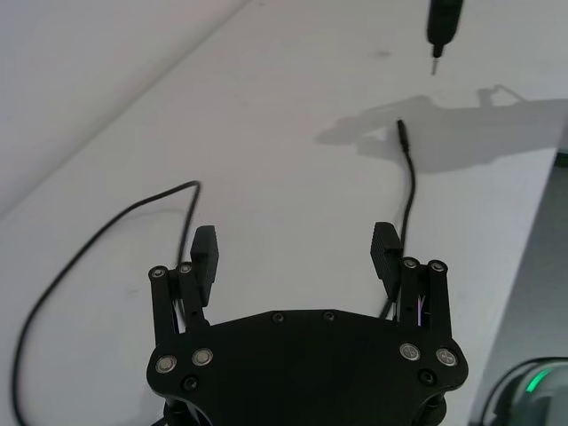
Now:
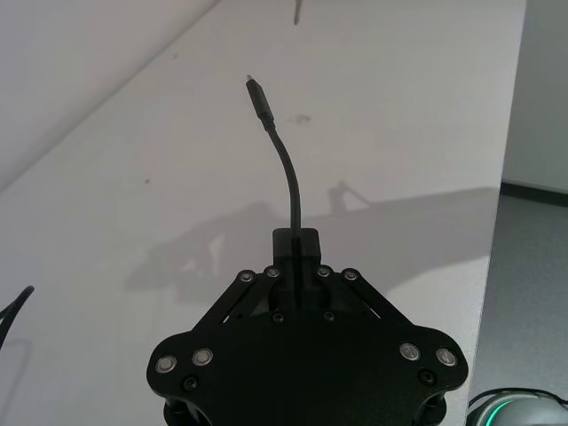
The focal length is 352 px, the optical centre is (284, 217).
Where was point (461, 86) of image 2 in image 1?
[543, 22]
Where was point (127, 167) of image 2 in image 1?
[225, 95]
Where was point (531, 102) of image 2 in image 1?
out of view
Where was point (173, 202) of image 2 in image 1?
[266, 120]
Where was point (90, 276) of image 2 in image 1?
[200, 173]
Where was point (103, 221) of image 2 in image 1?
[207, 134]
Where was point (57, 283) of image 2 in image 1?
[174, 177]
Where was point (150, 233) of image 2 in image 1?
[248, 143]
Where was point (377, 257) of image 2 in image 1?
[446, 161]
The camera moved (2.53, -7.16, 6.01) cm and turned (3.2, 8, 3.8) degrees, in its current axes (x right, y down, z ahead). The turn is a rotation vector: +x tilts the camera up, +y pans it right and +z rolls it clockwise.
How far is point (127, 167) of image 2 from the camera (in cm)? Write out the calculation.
In image 1: (225, 95)
Lens distortion: small
Corrected for the turn = (225, 95) rotated by (-3.2, -8, -3.8) degrees = (167, 119)
Disparity in y = 119 − 167 = -48 px
Pixels from centre = 119 − 217 = -98 px
Depth = (focal length × move down − pixels from centre × move ahead) / disparity = (352 × (-7.16) − (-98) × 6.01) / (-48) = (-2520.32 − (-588.98)) / (-48) = -1931.34 / (-48) = 40.2 cm
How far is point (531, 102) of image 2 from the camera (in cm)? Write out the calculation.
In image 1: out of view, so can't triangulate
Depth ≈ 94.1 cm
